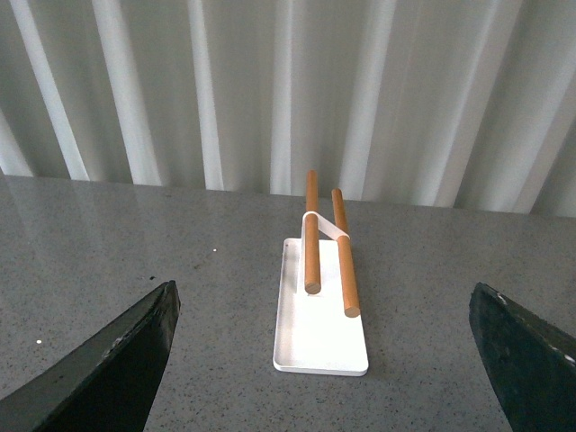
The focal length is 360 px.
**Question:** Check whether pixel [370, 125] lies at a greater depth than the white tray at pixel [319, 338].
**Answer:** yes

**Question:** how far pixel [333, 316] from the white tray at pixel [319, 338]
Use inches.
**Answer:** 1.6in

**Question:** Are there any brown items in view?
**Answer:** Yes, there are.

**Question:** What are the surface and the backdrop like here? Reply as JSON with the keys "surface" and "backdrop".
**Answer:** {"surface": "dark grey with small specks", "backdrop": "pale grey curtain-like folds"}

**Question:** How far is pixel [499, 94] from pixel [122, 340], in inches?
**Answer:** 29.0in

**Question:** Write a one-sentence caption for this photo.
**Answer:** Two brown rods joined by a pale strip rest over a flat white tray-like object, seen between dark gripper fingers.

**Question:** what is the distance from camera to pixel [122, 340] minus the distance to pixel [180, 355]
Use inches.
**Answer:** -12.9in

